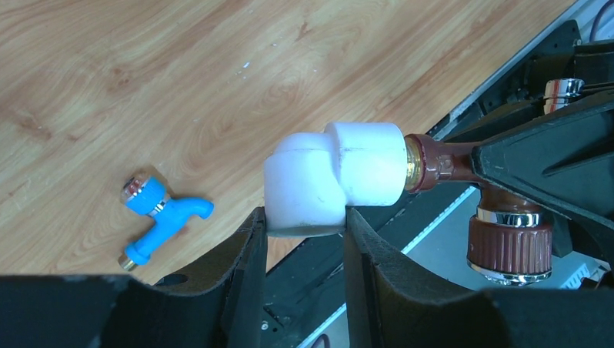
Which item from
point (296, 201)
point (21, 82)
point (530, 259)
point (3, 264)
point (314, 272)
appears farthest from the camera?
point (314, 272)

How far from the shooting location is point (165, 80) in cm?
33.5

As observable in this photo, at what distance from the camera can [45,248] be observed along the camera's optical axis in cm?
33.4

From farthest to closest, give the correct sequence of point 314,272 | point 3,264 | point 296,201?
point 314,272
point 3,264
point 296,201

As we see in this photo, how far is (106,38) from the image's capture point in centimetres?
31.0

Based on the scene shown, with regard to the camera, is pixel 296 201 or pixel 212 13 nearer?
pixel 296 201

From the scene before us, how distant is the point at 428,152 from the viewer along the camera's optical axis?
14.3cm

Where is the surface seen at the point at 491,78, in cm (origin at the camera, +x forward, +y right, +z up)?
(46.9, 26.3, 13.6)

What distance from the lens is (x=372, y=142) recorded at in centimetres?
13.2

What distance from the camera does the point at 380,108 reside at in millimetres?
423

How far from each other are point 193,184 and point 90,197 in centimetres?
10.1

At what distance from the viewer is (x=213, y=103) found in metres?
0.35

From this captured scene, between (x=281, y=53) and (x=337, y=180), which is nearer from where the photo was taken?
(x=337, y=180)

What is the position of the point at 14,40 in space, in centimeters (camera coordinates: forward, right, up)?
(28.9, -25.4, 11.6)

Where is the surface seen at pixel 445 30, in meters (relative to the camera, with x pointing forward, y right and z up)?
(0.428, 0.179, 0.186)

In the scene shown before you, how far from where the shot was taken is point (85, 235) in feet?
1.13

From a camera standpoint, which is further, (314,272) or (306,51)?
(314,272)

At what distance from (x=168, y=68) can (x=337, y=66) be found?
0.609ft

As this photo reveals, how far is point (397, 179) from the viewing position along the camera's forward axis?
13.2cm

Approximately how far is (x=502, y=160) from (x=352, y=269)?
83 millimetres

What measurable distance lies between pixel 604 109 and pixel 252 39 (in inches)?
12.05

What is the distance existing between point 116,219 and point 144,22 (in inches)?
7.92

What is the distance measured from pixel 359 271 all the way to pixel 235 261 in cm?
3.7
